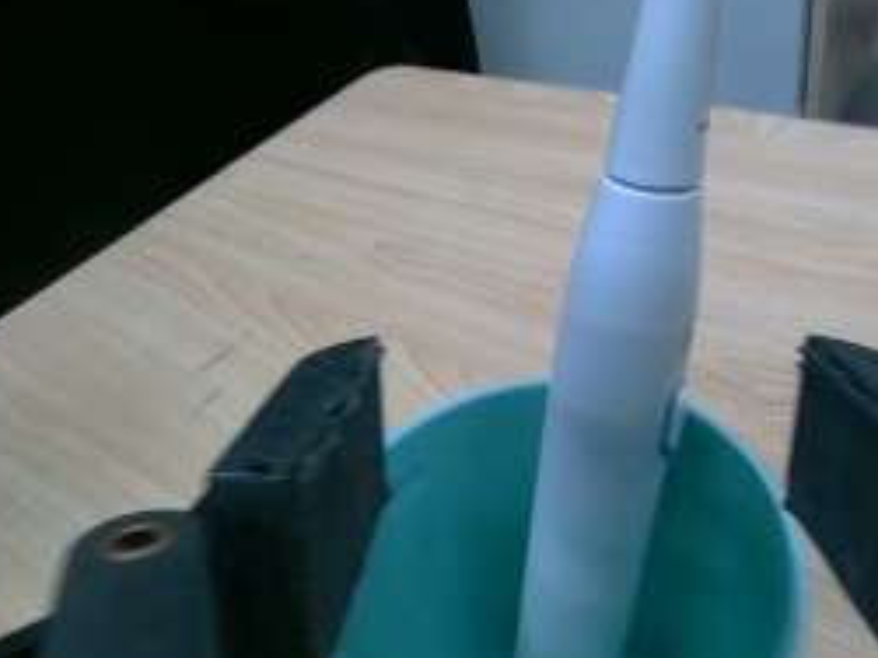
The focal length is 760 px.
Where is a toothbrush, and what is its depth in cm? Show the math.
Pixel: (627, 327)
Edges: (557, 333), (688, 353)
Size in the image = √((688 − 557)² + (353 − 333)²) = 133 px
Physical size ≈ 2.2 cm
Depth = focal length × physical size ÷ size in the image = 760 × 2.2 ÷ 133 = 12.6 cm
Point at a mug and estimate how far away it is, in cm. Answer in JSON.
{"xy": [739, 530], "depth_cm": 14.8}
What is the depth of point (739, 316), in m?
0.309
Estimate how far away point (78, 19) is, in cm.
100.6
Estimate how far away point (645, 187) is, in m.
0.115
